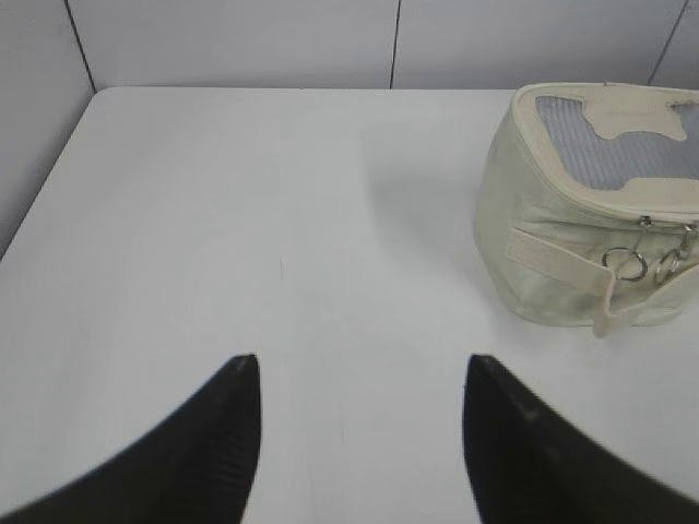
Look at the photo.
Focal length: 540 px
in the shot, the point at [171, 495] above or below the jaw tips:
below
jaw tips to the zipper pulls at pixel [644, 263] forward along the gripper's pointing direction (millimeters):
244
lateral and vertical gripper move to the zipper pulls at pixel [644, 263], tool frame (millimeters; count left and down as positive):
(-198, 70)
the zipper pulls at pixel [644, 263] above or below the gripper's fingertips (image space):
above
